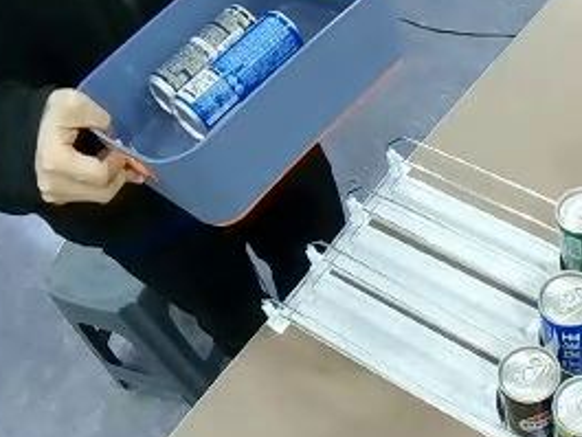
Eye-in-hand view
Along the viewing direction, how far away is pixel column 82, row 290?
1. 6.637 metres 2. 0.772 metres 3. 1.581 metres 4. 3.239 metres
3. 1.581 metres
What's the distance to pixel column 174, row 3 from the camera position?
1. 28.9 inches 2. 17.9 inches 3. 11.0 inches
1. 28.9 inches
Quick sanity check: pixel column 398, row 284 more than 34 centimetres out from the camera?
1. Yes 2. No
1. Yes
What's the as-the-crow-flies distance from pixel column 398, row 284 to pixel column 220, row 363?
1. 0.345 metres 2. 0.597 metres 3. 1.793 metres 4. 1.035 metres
4. 1.035 metres
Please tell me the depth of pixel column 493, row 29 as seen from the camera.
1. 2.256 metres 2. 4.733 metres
1. 2.256 metres
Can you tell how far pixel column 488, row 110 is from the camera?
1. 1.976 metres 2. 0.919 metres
2. 0.919 metres
